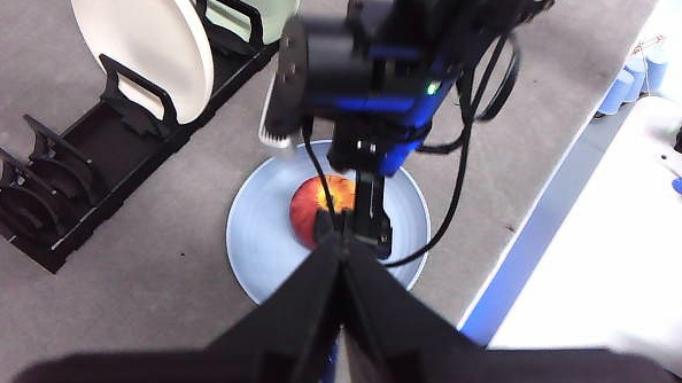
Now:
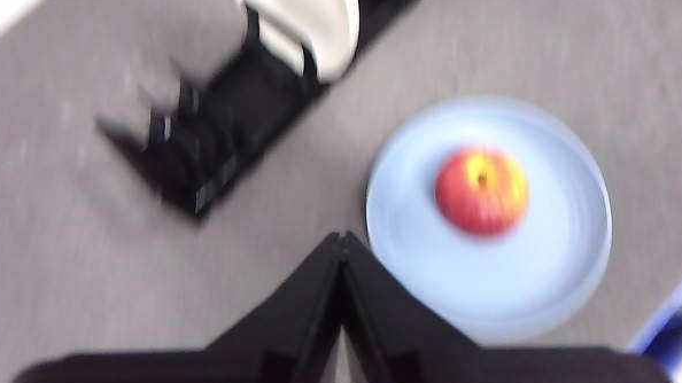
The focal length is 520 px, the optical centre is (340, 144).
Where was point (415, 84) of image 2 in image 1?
hidden
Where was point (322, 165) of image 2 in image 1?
[183, 204]
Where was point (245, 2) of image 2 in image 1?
[103, 62]
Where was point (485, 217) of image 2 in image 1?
hidden
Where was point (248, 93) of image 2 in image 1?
[107, 143]
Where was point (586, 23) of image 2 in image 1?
hidden
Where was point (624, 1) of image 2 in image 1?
hidden
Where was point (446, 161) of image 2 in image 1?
[297, 189]
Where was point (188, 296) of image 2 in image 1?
[42, 344]
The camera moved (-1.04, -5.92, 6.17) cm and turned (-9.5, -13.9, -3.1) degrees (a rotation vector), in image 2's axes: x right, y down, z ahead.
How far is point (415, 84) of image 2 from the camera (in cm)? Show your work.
Same point in image 1: hidden, so can't triangulate
Estimated depth ≈ 54.6 cm
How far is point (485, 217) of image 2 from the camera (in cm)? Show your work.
Same point in image 1: hidden, so can't triangulate
Estimated depth ≈ 44.9 cm
